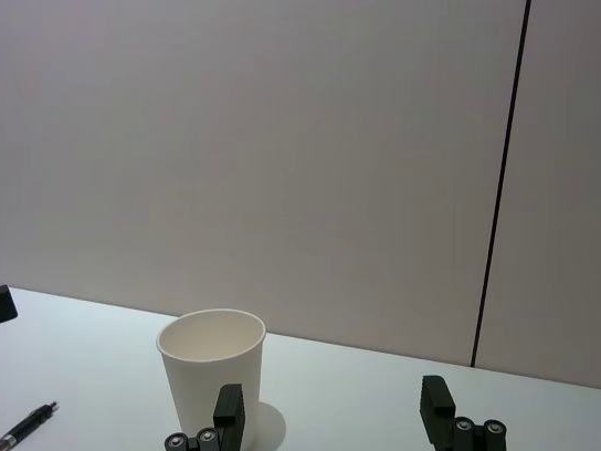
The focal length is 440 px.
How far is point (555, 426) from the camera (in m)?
0.437
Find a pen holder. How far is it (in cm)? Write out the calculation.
Pixel: (213, 370)
Edge pixels: (166, 372), (259, 382)
Size in pixels = sqrt((259 - 166)**2 + (382 - 372)**2) = 94 px
Real size ~ 7.7 cm
Distance from the camera = focal length * real size / size in pixels = 440 * 7.7 / 94 = 36.0 cm
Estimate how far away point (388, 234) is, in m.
0.503
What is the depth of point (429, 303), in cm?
51.7
